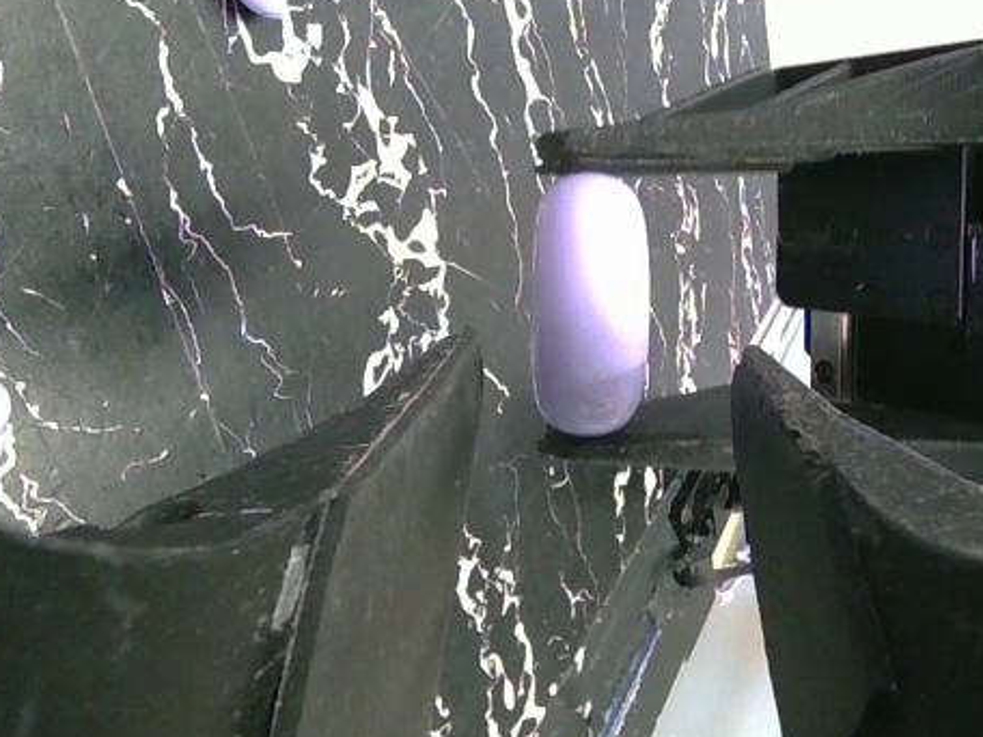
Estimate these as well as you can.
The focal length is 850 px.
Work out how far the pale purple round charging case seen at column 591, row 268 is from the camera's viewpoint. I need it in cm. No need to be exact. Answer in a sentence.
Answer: I'd say 14 cm.
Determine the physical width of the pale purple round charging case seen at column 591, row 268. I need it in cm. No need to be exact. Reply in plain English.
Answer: The pale purple round charging case seen at column 591, row 268: about 2 cm.
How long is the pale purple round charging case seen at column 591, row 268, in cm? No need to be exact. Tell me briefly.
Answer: Around 5 cm, longest side.
